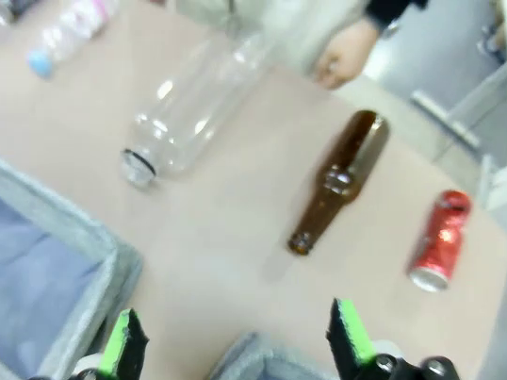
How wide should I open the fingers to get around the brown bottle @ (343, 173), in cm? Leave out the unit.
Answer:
4.8
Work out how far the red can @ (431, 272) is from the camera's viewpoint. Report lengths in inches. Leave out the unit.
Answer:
13.6
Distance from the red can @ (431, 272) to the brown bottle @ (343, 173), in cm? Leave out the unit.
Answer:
15.5
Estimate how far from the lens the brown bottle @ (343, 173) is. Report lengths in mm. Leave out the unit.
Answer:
344
